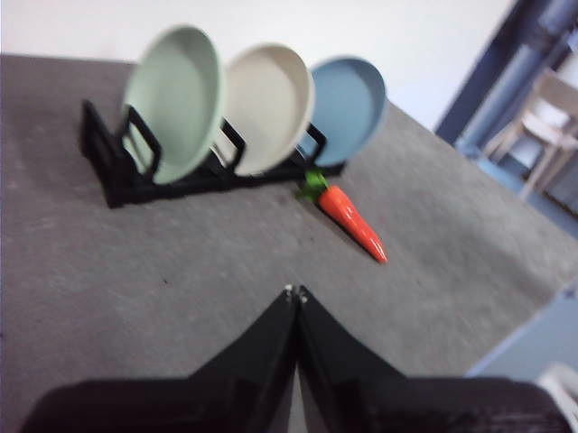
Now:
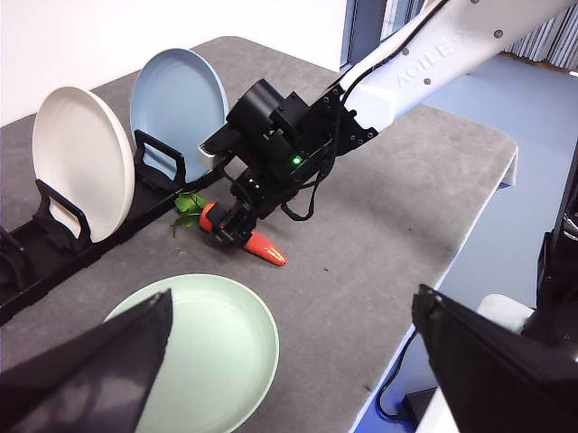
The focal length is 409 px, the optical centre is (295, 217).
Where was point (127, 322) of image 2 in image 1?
on the gripper
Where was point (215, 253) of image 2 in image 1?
[325, 229]
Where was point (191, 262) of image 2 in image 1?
[304, 226]
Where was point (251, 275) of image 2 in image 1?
[353, 259]
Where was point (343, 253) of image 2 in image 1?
[435, 277]
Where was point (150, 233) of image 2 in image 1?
[274, 191]
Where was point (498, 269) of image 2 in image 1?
hidden
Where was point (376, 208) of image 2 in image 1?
[467, 255]
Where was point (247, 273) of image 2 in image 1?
[349, 256]
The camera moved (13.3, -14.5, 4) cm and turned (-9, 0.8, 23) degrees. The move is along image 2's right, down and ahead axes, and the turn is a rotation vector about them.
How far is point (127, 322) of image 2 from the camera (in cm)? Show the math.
Same point in image 1: it moves with the camera, so can't triangulate
Depth by eye ≈ 10.3 cm
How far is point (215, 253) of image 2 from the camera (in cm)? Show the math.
Same point in image 1: (325, 229)
Lens distortion: small
Corrected for the turn = (325, 229) rotated by (9, -0.8, -23) degrees = (309, 154)
Disparity in y = 154 - 253 = -99 px
Pixels from centre = 154 - 217 = -63 px
Depth = (focal length · move down - pixels from centre · move ahead) / disparity = (409 · (-14.5) - (-63) · 4) / (-99) = (-5930.5 - (-252)) / (-99) = -5678.5 / (-99) = 57.4 cm
